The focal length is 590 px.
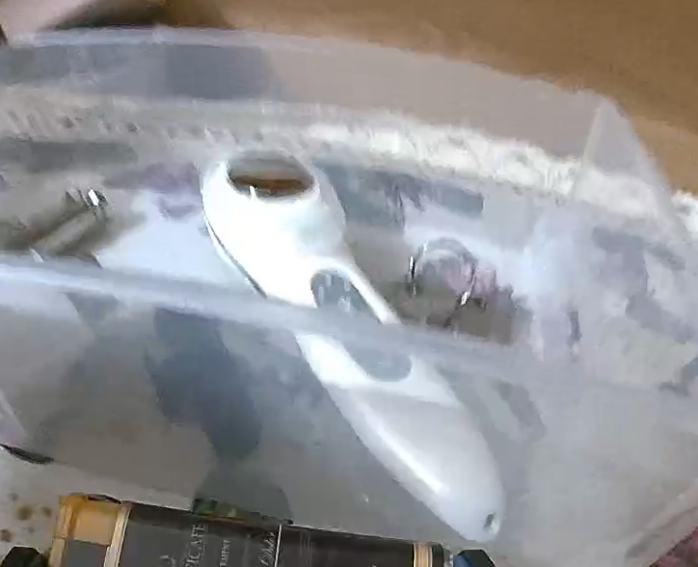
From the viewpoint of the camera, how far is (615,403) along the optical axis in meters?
0.09

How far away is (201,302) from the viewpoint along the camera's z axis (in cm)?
9.4

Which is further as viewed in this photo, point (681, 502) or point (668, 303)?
point (668, 303)

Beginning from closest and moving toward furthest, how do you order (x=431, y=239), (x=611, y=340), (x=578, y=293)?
(x=611, y=340) → (x=578, y=293) → (x=431, y=239)

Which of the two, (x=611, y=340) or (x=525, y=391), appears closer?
(x=525, y=391)

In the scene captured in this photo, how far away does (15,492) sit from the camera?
134 mm

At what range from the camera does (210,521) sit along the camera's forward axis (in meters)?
0.10

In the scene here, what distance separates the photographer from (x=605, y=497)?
109mm

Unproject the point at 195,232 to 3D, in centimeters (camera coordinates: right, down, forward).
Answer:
(-6.1, -2.1, 23.3)

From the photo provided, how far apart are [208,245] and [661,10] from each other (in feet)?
0.96

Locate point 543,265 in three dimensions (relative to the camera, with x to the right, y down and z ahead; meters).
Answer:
(0.083, -0.010, 0.247)

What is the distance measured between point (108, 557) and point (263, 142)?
230 mm

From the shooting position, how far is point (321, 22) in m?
0.34

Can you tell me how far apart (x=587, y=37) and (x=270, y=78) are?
202 millimetres

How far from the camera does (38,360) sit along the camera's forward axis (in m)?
0.11

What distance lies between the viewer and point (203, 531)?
103 millimetres

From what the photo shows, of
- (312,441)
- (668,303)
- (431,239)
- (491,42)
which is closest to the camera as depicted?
(312,441)

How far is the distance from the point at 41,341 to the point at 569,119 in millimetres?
200

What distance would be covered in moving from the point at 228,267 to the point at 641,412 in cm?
15.9

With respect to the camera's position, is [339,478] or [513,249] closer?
[339,478]

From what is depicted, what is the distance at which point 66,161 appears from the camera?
27.1cm

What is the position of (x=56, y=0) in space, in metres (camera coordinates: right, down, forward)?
(-0.141, -0.157, 0.260)

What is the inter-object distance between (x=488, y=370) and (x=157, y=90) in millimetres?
216
